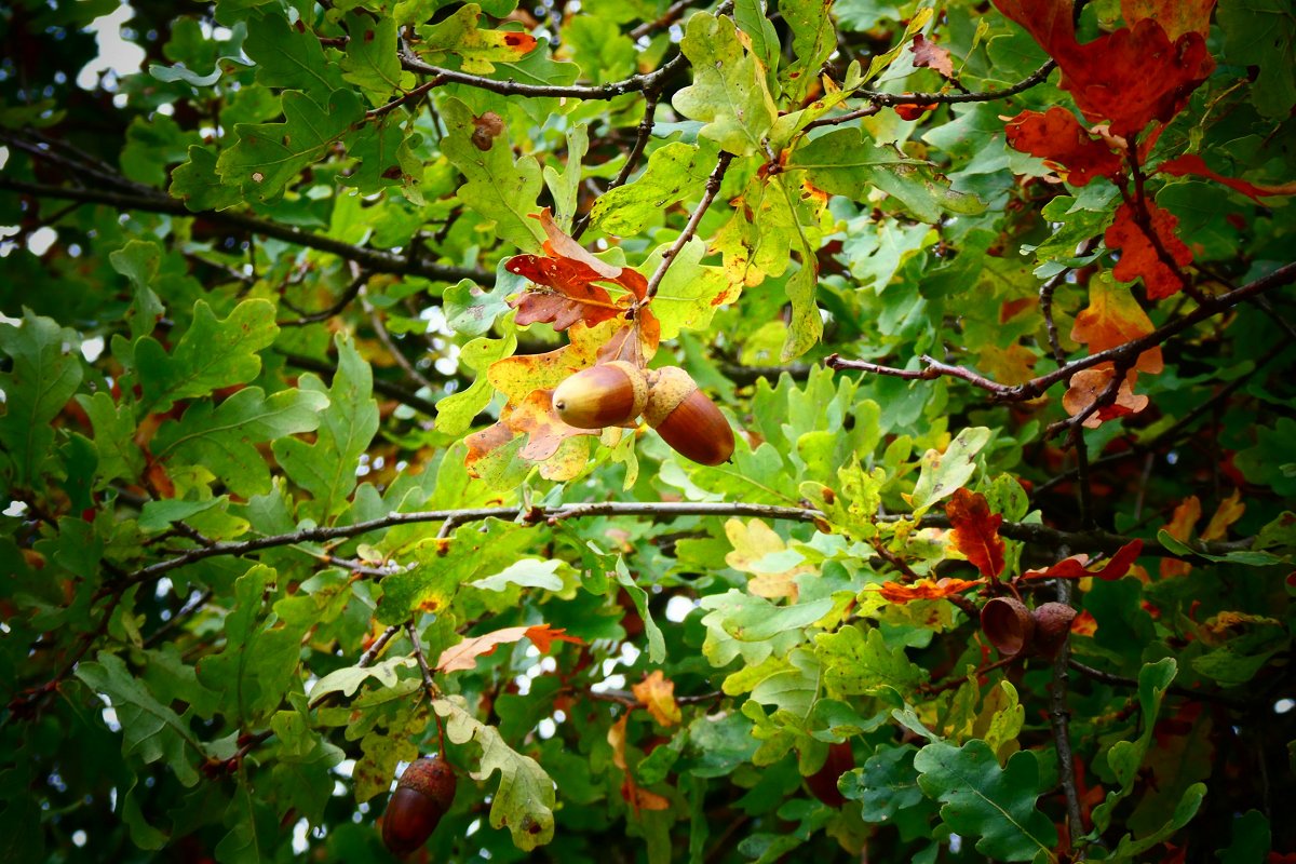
From the image, estimate how long the acorn at (687, 417) really is. Write numbers in words. Three centimetres.
Longest visible extent of the pair of acorn at (650, 402)? Write numbers in words. Five centimetres.
What distance separates the thin twig at (691, 225) from the green oak leaf at (877, 171)? Write numbers in words. Six centimetres.
